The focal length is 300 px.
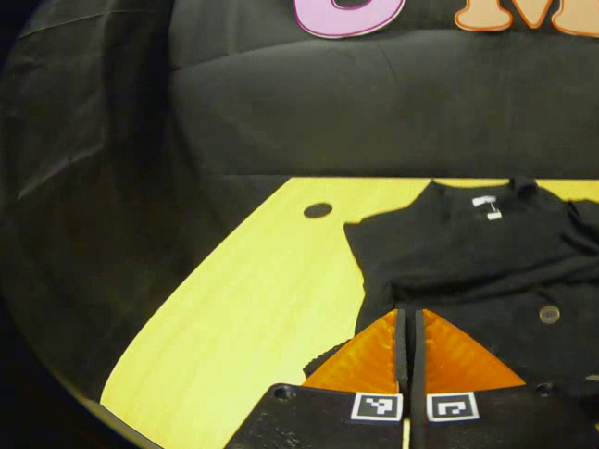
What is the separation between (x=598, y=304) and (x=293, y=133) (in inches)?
26.79

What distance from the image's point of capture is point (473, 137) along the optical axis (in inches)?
18.93

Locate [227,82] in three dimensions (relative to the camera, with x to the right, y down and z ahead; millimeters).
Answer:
(-220, -390, 674)

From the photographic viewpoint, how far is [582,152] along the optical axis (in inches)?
14.53

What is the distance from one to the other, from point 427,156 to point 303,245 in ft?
1.133

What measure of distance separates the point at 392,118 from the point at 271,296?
44.9cm

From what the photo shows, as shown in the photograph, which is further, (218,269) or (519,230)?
(218,269)

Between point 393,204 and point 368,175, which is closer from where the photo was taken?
point 393,204

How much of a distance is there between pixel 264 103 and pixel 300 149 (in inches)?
6.25

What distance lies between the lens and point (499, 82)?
0.389 meters

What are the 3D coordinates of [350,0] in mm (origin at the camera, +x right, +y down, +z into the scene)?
(49, -499, 425)

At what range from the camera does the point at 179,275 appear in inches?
35.22

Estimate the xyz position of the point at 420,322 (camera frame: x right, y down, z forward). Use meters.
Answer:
(0.049, 0.051, 0.116)

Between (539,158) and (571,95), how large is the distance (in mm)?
172

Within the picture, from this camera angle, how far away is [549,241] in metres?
0.238

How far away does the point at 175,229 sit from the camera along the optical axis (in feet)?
2.962

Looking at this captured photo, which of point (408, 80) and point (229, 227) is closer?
point (408, 80)

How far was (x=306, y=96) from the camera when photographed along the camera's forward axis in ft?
1.965

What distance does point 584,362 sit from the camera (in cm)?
13.3

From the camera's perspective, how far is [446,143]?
20.34 inches

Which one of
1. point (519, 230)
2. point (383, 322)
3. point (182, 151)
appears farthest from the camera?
point (182, 151)

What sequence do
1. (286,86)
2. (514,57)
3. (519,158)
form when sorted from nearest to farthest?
(514,57) < (519,158) < (286,86)

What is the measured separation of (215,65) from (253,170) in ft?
1.130
